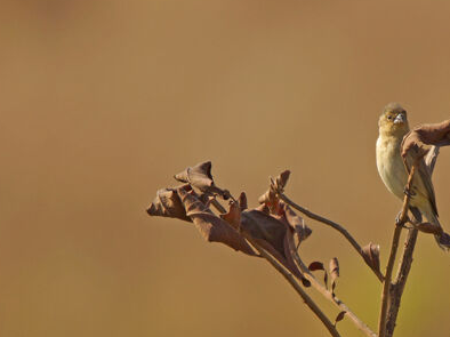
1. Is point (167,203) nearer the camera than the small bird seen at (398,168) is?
yep
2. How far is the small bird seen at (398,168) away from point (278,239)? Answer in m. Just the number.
0.327
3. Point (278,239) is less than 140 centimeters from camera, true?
yep
